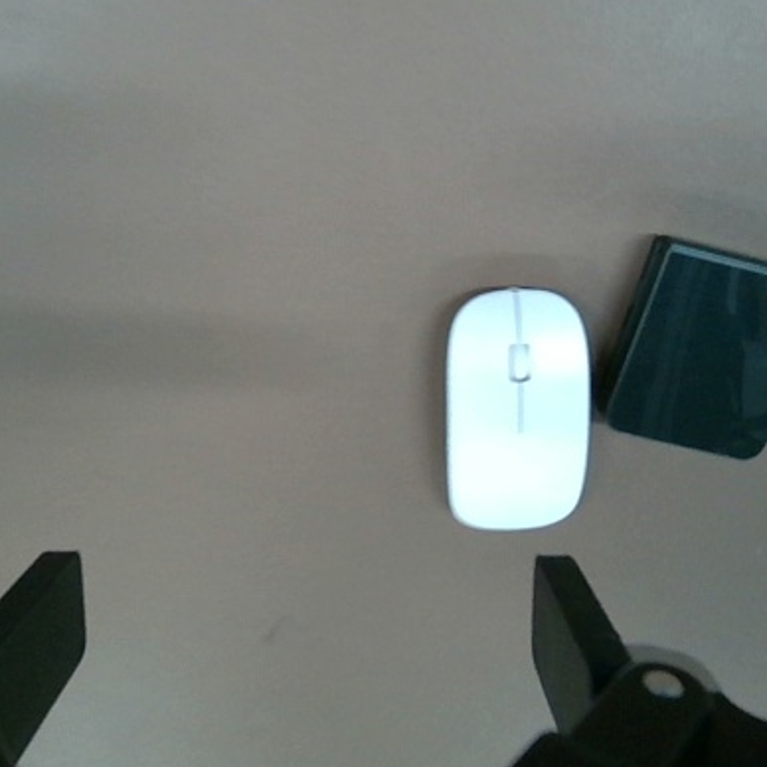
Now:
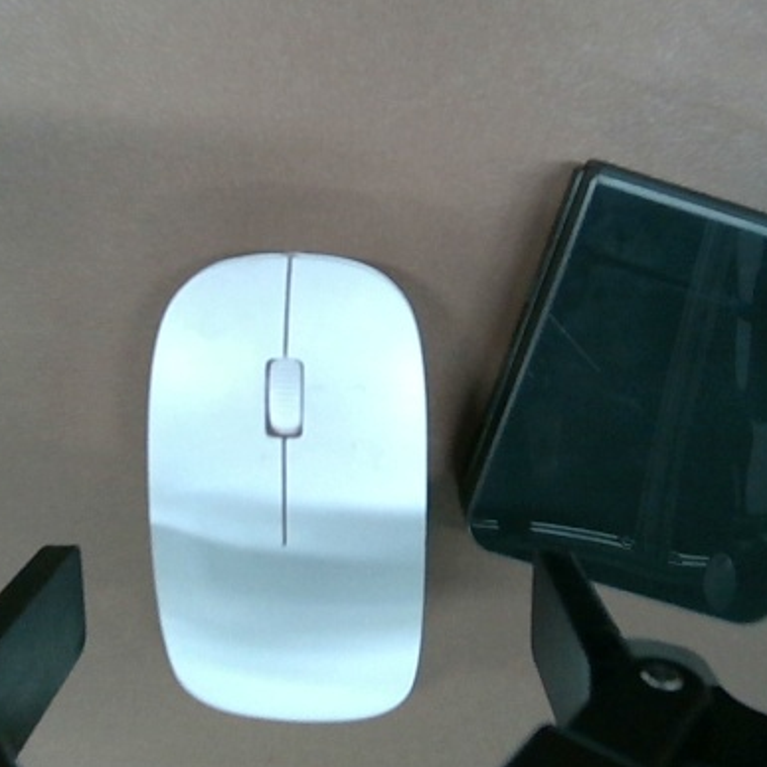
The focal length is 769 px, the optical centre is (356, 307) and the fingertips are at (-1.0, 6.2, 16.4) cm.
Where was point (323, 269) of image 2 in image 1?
[533, 297]
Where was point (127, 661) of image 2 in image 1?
[414, 504]
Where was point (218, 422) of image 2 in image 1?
[485, 375]
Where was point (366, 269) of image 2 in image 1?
[553, 295]
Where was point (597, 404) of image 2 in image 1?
[670, 356]
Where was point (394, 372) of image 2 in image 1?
[571, 347]
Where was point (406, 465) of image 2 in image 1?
[579, 394]
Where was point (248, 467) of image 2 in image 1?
[501, 396]
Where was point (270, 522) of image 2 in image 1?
[512, 421]
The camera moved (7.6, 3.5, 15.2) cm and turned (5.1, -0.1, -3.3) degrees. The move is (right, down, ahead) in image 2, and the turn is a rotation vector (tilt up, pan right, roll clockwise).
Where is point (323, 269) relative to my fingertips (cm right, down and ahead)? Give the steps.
Same point in image 1: (533, 297)
Lens distortion: small
Without the rotation = (533, 297) rotated by (-5.1, 0.1, 3.3) degrees = (533, 376)
Shift in x = 533 - 323 = 210 px
Pixels from centre = 533 - 356 = 177 px
Depth = (focal length * move right - pixels from centre * move ahead) / shift = (769 * 7.6 - 177 * 15.2) / 210 = (5844.4 - 2690.4) / 210 = 3154 / 210 = 15.0 cm
Right of the camera = (x - centre x) * depth / focal length = (323 - 356) * 15.0 / 769 = -0.6 cm
Down from the camera = (y - centre y) * depth / focal length = (269 - 307) * 15.0 / 769 = -0.7 cm
Offset = (right, down, depth) - fingertips = (-0.6, -0.7, 15.0) - (-1.0, 6.2, 16.4) = (0.4, -6.9, -1.4) cm
Is that point where the fingertips would close? no
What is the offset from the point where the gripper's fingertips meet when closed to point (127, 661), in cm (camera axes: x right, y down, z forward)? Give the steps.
Same point in image 1: (414, 504)
Lens distortion: small
Without the rotation = (414, 504) rotated by (-5.1, 0.1, 3.3) degrees = (403, 582)
Shift in x = 403 - 127 = 276 px
Pixels from centre = 403 - 356 = 47 px
Depth = (focal length * move right - pixels from centre * move ahead) / shift = (769 * 7.6 - 47 * 15.2) / 276 = (5844.4 - 714.4) / 276 = 5130 / 276 = 18.6 cm
Right of the camera: about -5.6 cm
Down from the camera: about 8.7 cm
Offset = (right, down, depth) - fingertips = (-5.6, 8.7, 18.6) - (-1.0, 6.2, 16.4) = (-4.6, 2.5, 2.2) cm
Is that point where the fingertips would close? no
